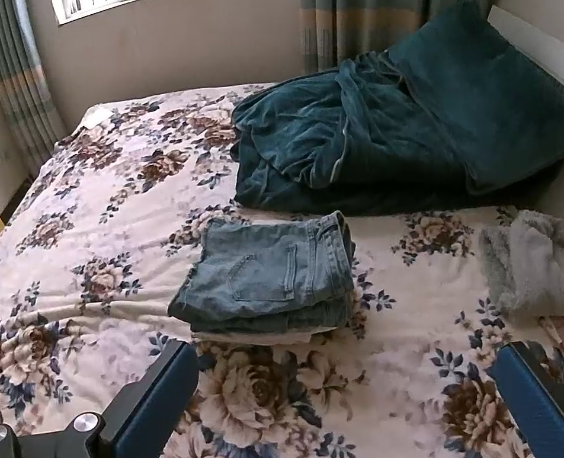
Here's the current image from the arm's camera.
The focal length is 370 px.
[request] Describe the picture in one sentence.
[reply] A gripper's two fingers reach over a bed with a floral sheet, with folded denim, a dark teal pillow and bedding, and a fluffy grey item on it.
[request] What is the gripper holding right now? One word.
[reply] Nothing
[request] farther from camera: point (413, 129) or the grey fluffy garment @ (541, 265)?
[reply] Point (413, 129)
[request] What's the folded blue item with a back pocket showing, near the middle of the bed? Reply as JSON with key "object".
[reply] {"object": "folded denim jeans or shorts"}
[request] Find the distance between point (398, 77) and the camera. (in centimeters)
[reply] 102.6cm
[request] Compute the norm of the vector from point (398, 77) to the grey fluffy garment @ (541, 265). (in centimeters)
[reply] 71.4cm
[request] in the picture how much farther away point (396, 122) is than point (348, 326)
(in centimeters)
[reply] 21.5cm
